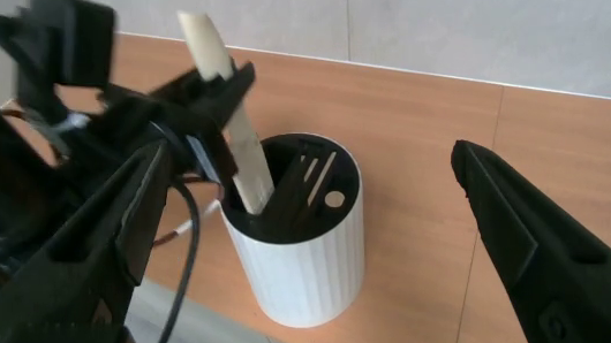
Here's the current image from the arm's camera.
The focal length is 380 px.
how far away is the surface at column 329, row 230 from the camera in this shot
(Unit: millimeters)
361 millimeters
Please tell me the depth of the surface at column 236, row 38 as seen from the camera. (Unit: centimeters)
91.8 centimeters
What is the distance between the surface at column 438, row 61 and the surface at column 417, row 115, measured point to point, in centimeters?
11.4 centimeters
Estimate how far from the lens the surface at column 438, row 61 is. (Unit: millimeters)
737 millimeters
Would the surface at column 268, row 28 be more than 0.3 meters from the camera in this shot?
yes
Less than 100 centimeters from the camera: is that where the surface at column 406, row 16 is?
yes
